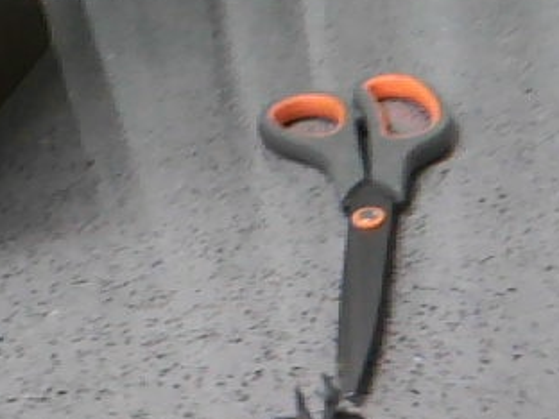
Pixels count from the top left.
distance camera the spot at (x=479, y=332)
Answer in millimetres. 246 mm
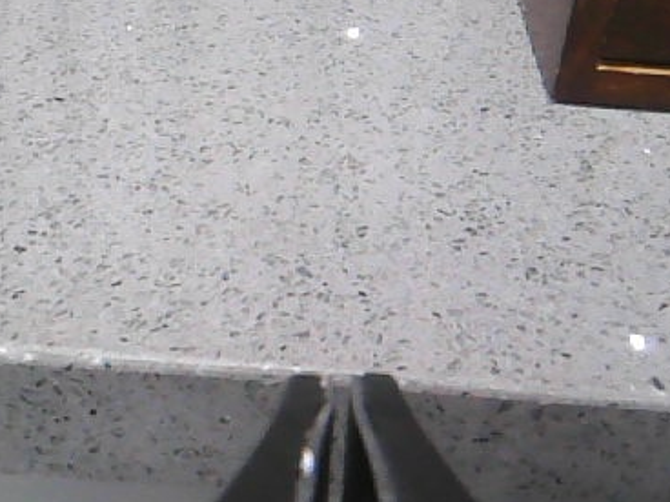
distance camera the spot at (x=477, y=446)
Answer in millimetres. 201 mm
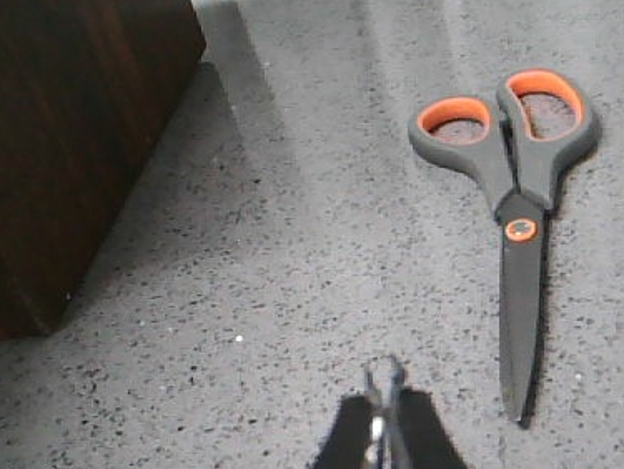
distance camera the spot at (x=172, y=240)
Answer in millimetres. 349 mm
